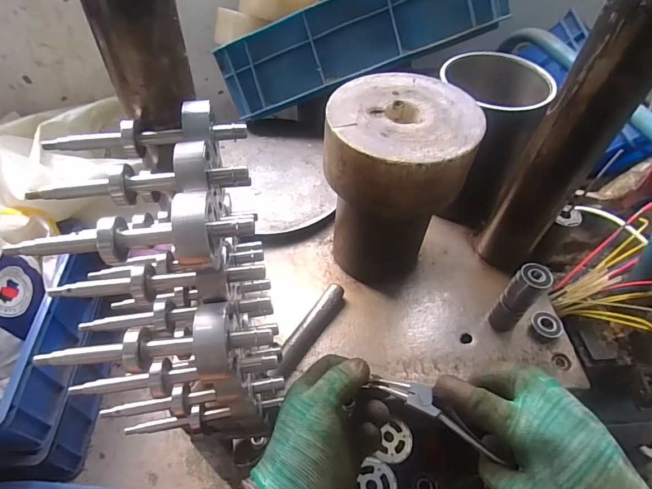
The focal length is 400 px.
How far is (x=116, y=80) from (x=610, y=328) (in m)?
0.683

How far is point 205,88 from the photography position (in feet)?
3.074

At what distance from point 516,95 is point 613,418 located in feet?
1.632

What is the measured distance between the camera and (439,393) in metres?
0.340

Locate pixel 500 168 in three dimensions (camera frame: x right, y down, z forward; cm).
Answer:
(22.6, -10.0, 54.8)

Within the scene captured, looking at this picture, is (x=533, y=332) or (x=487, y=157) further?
(x=487, y=157)

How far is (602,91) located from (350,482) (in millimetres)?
394

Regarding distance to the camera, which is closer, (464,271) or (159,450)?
(464,271)

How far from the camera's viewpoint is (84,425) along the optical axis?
2.528 feet

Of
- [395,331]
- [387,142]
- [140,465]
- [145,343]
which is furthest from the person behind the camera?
[140,465]

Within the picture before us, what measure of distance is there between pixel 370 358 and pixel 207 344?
25.8cm

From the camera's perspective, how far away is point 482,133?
1.230 ft

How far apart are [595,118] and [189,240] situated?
37.3cm

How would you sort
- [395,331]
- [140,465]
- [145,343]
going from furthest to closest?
1. [140,465]
2. [395,331]
3. [145,343]

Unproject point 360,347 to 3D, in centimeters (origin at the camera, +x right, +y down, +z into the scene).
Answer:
(3.8, 11.9, 47.3)

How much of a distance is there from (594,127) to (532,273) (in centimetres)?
15.0

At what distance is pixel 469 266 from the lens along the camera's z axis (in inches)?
21.95

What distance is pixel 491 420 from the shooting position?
312 mm

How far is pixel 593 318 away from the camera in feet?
1.988

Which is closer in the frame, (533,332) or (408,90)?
(408,90)

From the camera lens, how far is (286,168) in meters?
0.634

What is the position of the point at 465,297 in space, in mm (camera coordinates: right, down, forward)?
(174, 67, 525)

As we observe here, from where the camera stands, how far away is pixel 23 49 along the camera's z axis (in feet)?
2.725
